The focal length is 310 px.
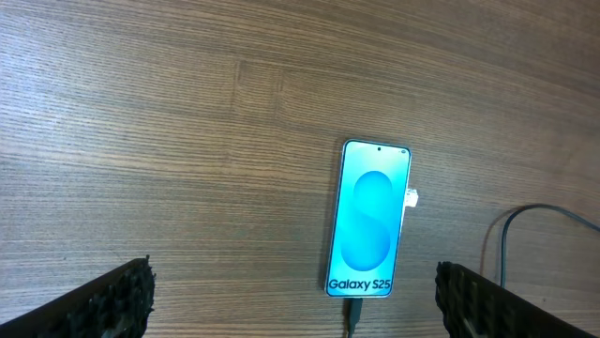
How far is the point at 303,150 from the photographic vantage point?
0.885ft

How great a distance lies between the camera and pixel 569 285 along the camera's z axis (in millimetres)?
379

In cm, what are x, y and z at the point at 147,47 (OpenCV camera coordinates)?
(-11.7, -9.4, 23.1)

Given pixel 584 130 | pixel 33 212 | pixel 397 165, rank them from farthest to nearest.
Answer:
pixel 584 130, pixel 397 165, pixel 33 212

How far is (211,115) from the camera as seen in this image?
247 mm

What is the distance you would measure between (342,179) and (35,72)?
0.246 m

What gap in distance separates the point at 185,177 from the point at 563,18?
1.464 ft

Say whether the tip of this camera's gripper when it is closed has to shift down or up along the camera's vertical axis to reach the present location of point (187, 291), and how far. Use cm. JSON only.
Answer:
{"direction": "down", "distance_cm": 6.7}

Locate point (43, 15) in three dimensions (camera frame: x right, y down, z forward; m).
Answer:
(-0.180, -0.108, 0.211)

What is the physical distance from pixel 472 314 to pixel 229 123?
8.43 inches

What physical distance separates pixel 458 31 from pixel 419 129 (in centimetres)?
10.9

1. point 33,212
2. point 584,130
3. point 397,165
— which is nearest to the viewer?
point 33,212

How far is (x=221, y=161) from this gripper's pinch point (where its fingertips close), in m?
0.174

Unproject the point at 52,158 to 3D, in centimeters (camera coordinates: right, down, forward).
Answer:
(-17.9, -0.9, 21.8)

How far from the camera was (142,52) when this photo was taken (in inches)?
9.04

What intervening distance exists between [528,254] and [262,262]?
316 mm

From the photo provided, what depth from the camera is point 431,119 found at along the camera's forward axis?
305 mm

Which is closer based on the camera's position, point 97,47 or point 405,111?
point 97,47

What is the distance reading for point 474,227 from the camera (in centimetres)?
33.0

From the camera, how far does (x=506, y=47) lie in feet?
1.068

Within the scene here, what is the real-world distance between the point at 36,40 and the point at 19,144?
7.3cm

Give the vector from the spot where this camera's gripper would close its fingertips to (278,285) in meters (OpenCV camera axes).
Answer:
(-0.018, 0.070, 0.177)

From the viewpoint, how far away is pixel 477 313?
7.8 cm

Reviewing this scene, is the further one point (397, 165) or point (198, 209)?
point (397, 165)

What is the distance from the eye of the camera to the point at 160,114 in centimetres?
23.6

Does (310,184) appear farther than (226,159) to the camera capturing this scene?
Yes

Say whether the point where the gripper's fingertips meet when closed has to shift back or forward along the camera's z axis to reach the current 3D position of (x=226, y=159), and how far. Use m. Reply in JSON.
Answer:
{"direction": "forward", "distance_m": 0.157}
